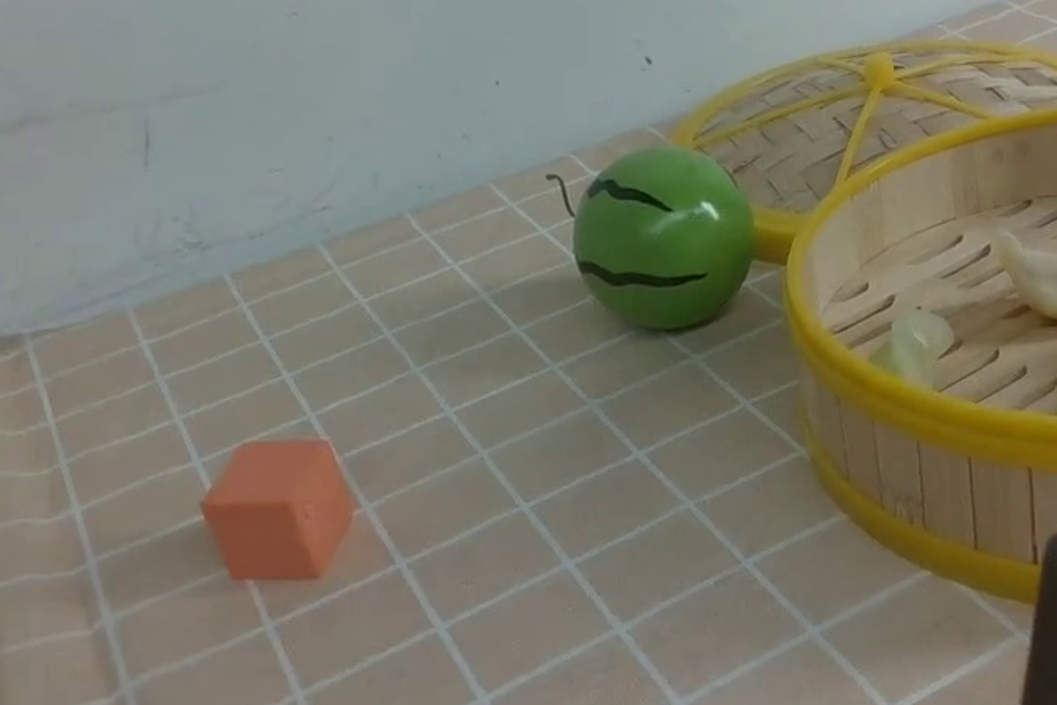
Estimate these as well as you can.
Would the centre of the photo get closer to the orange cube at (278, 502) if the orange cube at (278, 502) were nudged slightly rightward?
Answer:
yes
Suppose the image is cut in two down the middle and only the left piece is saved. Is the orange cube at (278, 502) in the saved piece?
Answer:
yes
